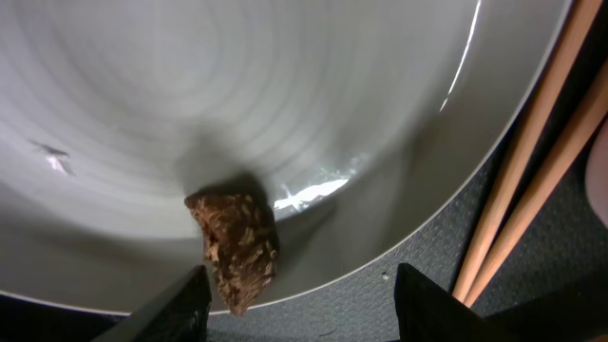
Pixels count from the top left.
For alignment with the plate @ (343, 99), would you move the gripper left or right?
right
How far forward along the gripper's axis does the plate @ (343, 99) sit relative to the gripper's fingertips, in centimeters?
2.3
